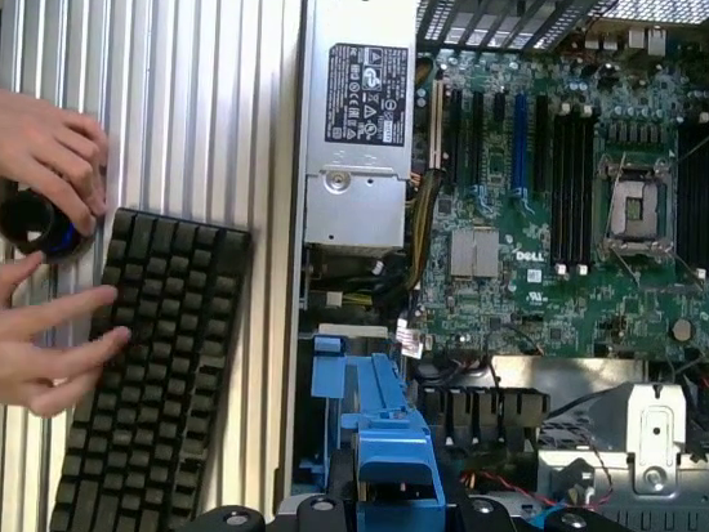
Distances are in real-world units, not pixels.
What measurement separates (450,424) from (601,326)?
19.1 centimetres

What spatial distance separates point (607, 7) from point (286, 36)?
0.290 meters

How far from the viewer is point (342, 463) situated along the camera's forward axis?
12.5 centimetres

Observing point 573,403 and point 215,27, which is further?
point 215,27

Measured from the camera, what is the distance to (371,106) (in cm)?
32.6

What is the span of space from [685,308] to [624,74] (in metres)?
0.235

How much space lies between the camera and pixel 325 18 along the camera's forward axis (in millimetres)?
325

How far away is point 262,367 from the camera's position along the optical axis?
0.481 m

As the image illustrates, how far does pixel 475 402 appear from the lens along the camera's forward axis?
15.80 inches

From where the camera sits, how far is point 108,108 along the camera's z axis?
48.6cm

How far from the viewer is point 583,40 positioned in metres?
0.479

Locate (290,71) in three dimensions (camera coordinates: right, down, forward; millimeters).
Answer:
(-63, -191, 499)

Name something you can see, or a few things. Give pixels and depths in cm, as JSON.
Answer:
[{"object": "black keyboard", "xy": [150, 380], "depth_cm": 44.3}]

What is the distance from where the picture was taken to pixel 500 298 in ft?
1.565

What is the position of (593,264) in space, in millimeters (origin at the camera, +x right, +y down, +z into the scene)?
(226, -1, 481)

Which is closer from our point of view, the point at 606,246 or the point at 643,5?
the point at 643,5

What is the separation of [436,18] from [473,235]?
0.192 m
